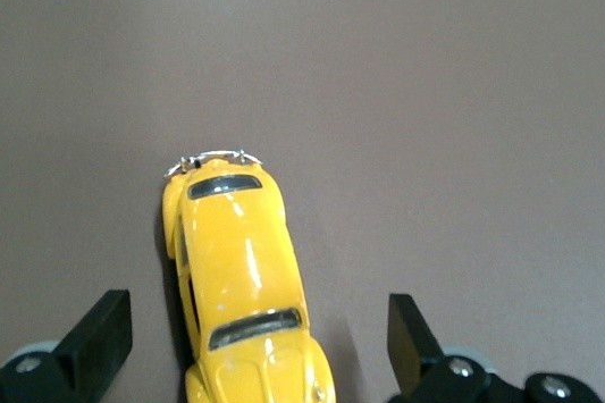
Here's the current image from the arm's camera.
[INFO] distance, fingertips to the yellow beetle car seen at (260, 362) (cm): 3
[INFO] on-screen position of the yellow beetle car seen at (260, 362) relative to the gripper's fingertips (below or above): below
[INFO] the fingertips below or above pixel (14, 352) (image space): above
